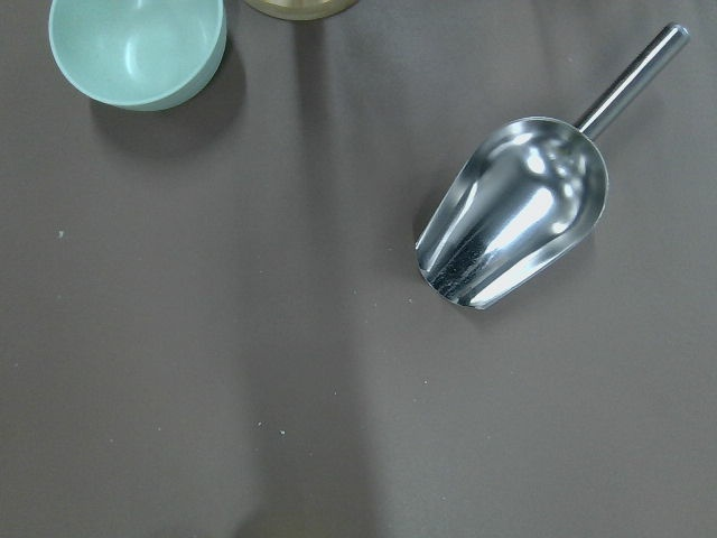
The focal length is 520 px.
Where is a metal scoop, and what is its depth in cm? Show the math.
Pixel: (523, 201)
Edges: (529, 117), (600, 216)
Apparent span = √((600 − 529)² + (216 − 117)²) = 122 px
True span ≈ 8.5 cm
Depth = focal length × true span / apparent span = 520 × 8.5 / 122 = 36.2 cm
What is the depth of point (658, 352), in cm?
37.9
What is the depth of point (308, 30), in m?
0.423
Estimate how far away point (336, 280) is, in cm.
40.6
